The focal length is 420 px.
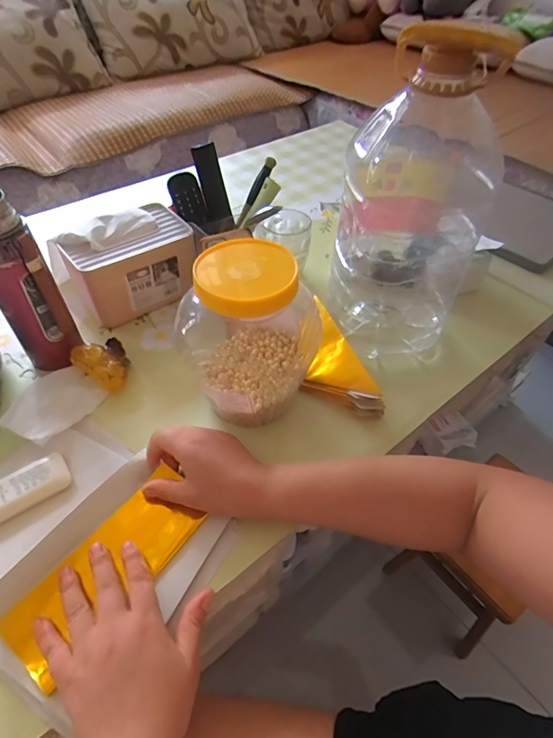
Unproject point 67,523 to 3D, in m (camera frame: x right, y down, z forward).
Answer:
(-0.195, 0.144, 0.394)

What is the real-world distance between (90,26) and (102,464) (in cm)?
179.6

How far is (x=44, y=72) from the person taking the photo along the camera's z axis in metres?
1.363

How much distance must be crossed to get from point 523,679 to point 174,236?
3.097ft

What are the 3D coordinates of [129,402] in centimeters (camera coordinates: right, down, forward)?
(-18.1, 4.1, 51.9)

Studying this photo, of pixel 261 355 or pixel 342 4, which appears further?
pixel 342 4

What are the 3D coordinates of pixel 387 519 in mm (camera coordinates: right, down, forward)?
(101, 137, 383)

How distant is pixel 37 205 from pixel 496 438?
1.479m

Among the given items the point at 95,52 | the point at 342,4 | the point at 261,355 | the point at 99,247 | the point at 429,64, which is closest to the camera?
the point at 429,64

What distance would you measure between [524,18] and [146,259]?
2103 mm

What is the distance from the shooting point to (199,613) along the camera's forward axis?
1.163 ft

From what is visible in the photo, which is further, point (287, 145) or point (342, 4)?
point (342, 4)

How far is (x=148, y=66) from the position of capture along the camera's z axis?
5.085 ft

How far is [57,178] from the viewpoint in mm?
1180

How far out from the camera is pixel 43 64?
53.42 inches

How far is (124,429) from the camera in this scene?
19.39 inches

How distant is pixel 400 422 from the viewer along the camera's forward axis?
0.507 metres

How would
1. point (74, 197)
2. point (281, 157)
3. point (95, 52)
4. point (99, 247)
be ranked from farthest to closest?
1. point (95, 52)
2. point (74, 197)
3. point (281, 157)
4. point (99, 247)

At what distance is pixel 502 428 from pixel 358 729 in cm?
100.6

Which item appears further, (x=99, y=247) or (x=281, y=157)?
(x=281, y=157)

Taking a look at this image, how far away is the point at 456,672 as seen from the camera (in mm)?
766

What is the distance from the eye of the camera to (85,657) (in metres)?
0.305

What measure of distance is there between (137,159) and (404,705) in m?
1.424
